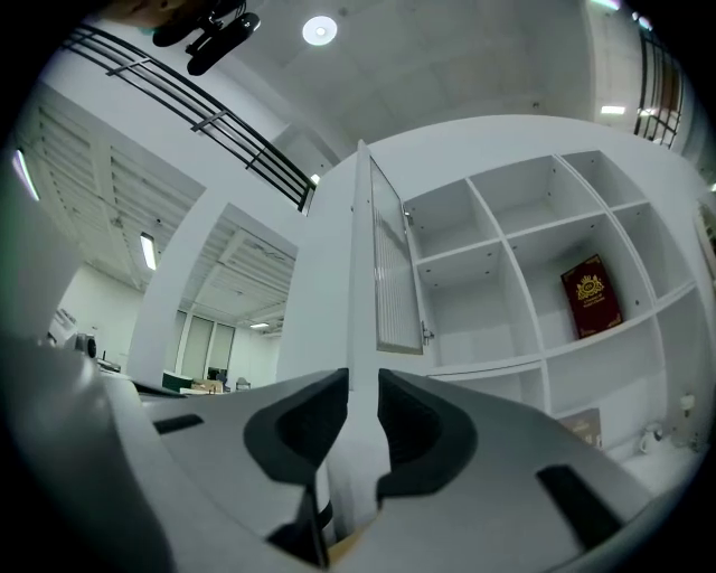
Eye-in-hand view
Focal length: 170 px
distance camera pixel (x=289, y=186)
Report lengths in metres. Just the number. 2.04
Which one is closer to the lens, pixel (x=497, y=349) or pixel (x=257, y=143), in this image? pixel (x=497, y=349)
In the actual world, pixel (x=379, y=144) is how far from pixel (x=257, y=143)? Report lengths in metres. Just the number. 1.71
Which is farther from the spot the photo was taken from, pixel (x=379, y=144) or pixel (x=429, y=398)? pixel (x=379, y=144)
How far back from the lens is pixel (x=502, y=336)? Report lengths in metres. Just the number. 0.48
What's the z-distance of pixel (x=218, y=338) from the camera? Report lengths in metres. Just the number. 4.98
